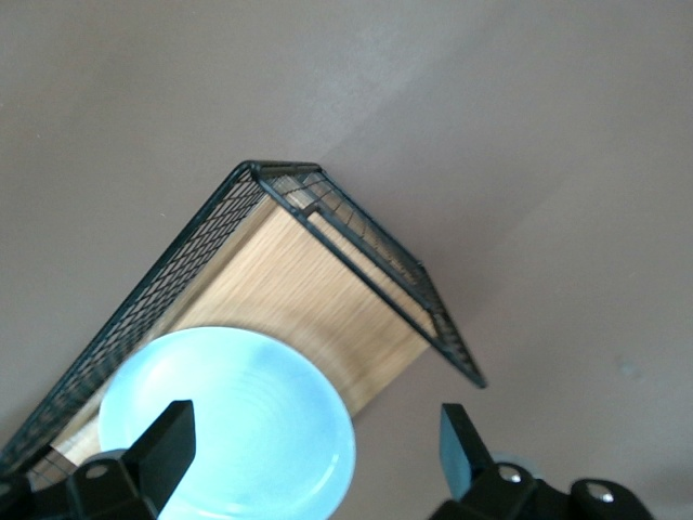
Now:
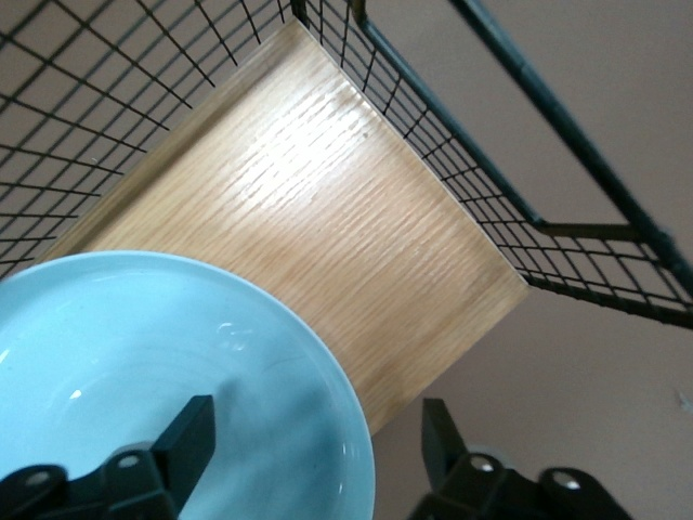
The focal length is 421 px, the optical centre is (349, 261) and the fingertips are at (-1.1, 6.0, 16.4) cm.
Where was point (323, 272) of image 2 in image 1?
[317, 324]
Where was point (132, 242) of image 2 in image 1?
[206, 312]
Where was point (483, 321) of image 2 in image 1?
[414, 351]
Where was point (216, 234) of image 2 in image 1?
[253, 306]
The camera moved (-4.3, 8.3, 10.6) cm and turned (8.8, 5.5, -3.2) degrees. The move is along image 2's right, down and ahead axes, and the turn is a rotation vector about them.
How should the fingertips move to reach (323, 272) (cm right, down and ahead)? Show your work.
Same point in image 1: (317, 324)
Lens distortion: small
Corrected for the turn = (317, 324) rotated by (-8.8, -5.5, 3.2) degrees = (268, 390)
Parallax in y = 390 - 272 = 118 px
Pixels from centre = 390 - 261 = 129 px
Depth = (focal length × move down - pixels from centre × move ahead) / parallax = (421 × 8.3 - 129 × 10.6) / 118 = (3494.3 - 1367.4) / 118 = 2126.9 / 118 = 18.0 cm
Right of the camera = (x - centre x) × depth / focal length = (323 - 349) × 18.0 / 421 = -1.1 cm
Down from the camera = (y - centre y) × depth / focal length = (272 - 261) × 18.0 / 421 = 0.5 cm
Offset = (right, down, depth) - fingertips = (-1.1, 0.5, 18.0) - (-1.1, 6.0, 16.4) = (0.0, -5.5, 1.6) cm
Between the fingers? no
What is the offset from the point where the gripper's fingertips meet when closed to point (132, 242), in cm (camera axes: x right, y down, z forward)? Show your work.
Same point in image 1: (206, 312)
Lens distortion: small
Corrected for the turn = (206, 312) rotated by (-8.8, -5.5, 3.2) degrees = (149, 373)
Parallax in y = 373 - 242 = 131 px
Pixels from centre = 373 - 261 = 112 px
Depth = (focal length × move down - pixels from centre × move ahead) / parallax = (421 × 8.3 - 112 × 10.6) / 131 = (3494.3 - 1187.2) / 131 = 2307.1 / 131 = 17.6 cm
Right of the camera = (x - centre x) × depth / focal length = (132 - 349) × 17.6 / 421 = -9.1 cm
Down from the camera = (y - centre y) × depth / focal length = (242 - 261) × 17.6 / 421 = -0.8 cm
Offset = (right, down, depth) - fingertips = (-9.1, -0.8, 17.6) - (-1.1, 6.0, 16.4) = (-8.0, -6.8, 1.2) cm
Between the fingers? no
